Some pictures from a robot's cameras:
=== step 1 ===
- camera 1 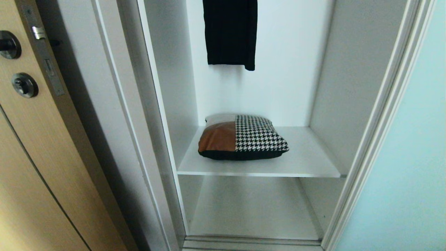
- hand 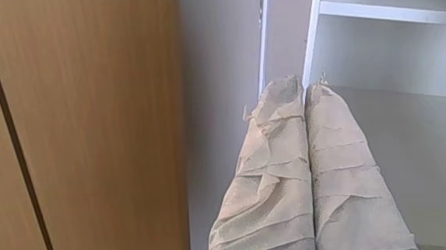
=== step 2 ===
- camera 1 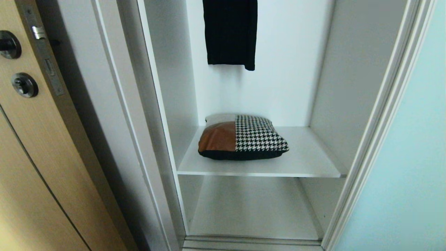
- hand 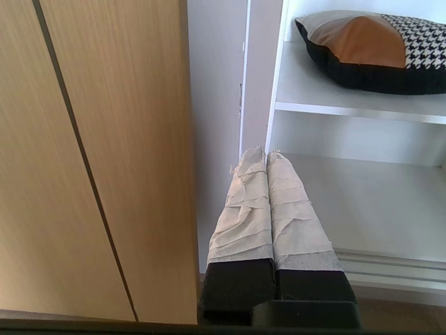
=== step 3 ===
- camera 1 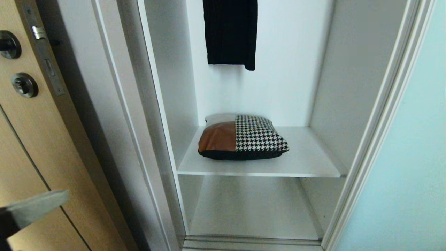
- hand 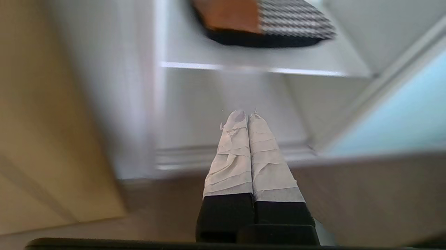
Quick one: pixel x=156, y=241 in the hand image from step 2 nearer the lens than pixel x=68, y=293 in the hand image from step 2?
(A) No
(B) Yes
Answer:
B
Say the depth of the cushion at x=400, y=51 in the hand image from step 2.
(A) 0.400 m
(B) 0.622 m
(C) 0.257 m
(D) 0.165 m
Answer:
B
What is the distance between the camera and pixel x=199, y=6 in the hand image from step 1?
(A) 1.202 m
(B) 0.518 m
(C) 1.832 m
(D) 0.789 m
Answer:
B
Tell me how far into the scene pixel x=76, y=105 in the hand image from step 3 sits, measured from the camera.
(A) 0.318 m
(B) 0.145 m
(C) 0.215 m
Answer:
A
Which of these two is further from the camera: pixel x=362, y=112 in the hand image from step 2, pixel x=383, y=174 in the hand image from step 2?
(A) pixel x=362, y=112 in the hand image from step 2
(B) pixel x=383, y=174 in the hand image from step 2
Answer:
B
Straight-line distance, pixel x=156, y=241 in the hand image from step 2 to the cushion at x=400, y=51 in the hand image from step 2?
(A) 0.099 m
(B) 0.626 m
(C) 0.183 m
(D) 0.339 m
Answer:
B
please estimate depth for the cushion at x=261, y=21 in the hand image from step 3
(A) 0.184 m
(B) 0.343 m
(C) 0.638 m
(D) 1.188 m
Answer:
C
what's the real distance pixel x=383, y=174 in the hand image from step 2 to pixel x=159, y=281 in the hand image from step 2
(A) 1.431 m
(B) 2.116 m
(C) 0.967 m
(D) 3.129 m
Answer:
C
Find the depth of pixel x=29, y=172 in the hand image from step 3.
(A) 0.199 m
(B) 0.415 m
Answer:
B
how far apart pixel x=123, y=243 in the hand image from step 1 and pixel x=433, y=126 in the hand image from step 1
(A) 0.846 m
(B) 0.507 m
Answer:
A
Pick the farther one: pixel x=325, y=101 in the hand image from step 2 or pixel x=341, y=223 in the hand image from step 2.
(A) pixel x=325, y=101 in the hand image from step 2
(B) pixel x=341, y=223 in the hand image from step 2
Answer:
B
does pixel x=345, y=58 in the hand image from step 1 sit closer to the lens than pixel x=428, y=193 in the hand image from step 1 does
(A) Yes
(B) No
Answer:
B
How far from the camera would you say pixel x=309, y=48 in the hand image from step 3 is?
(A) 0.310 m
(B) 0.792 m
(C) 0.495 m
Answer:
B
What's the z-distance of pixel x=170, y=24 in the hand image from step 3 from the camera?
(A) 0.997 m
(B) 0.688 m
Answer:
B
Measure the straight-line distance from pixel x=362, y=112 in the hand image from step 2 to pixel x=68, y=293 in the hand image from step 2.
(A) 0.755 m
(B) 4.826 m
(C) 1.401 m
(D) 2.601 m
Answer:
A
